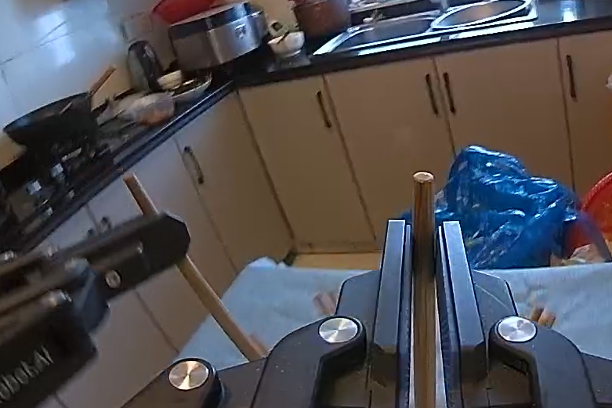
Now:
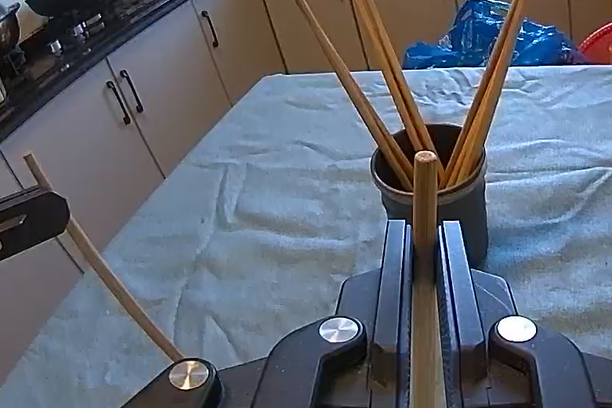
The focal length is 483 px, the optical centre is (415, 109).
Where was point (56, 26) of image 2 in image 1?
[34, 161]
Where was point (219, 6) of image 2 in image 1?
[203, 140]
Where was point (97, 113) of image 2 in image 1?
hidden
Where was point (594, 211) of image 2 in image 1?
out of view
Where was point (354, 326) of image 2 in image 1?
on the gripper
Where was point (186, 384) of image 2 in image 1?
on the gripper
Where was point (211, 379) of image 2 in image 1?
on the gripper
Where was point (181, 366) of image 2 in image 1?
on the gripper
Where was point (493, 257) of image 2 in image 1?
out of view
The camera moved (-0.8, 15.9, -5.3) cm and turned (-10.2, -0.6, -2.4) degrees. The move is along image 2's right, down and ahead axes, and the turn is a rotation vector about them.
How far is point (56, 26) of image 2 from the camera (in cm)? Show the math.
Match in image 1: (34, 161)
Lens distortion: too large to triangulate
Estimated depth ~ 113.3 cm
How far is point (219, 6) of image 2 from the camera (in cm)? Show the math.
Match in image 1: (203, 140)
Lens distortion: too large to triangulate
Estimated depth ~ 148.9 cm
